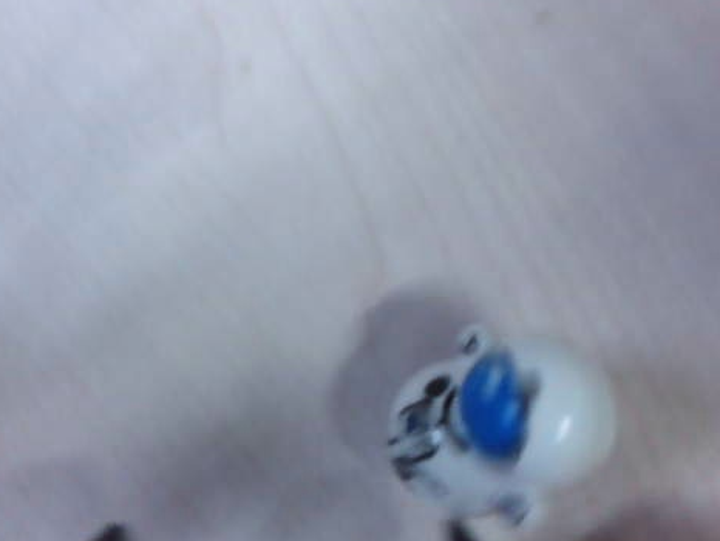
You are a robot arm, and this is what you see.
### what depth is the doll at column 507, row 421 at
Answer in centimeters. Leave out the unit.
9.2

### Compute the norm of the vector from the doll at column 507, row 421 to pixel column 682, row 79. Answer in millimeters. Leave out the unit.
69

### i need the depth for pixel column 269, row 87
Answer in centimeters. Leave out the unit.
12.6

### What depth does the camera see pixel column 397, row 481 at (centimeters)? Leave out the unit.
11.9

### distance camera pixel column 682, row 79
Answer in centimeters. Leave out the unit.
12.0

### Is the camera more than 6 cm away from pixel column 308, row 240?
yes

